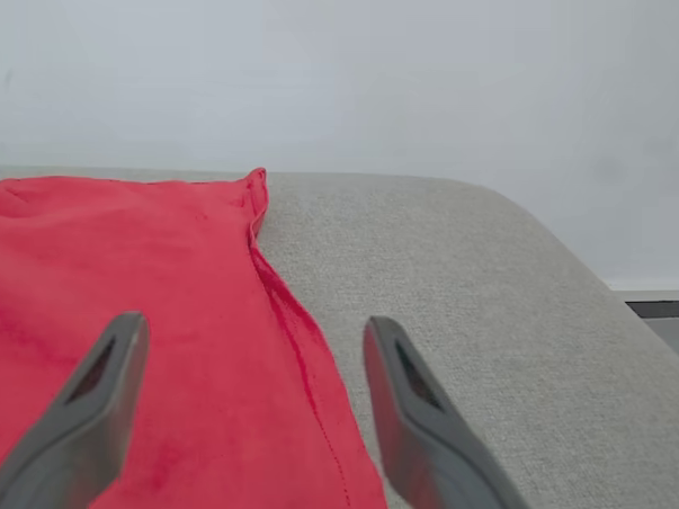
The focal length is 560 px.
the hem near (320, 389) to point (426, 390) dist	152 millimetres
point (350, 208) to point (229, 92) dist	254 millimetres
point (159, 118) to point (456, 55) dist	319 millimetres
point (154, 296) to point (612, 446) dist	226 millimetres
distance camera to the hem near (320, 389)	241 millimetres
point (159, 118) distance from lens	573 millimetres
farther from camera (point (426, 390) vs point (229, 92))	point (229, 92)
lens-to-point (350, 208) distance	402 millimetres
